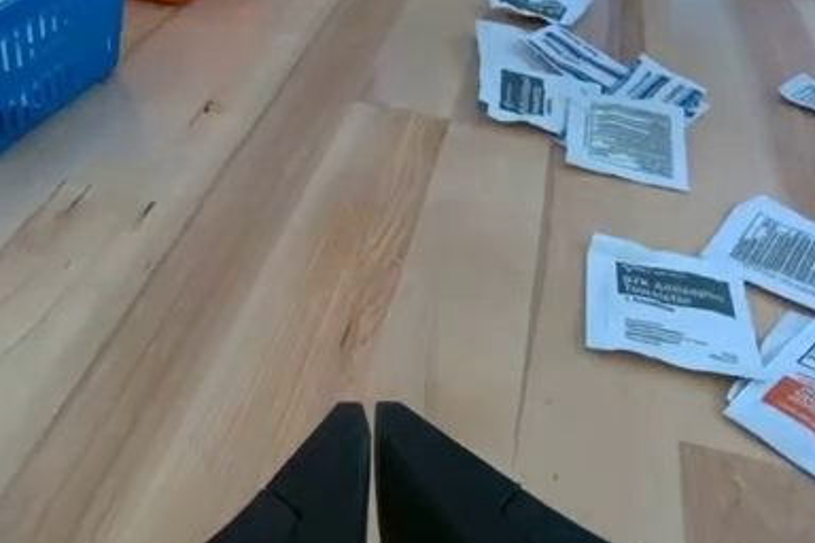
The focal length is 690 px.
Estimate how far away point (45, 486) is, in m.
0.175
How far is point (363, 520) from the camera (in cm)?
6.9
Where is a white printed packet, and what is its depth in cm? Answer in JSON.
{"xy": [667, 304], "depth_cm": 22.8}
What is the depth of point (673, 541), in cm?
17.2
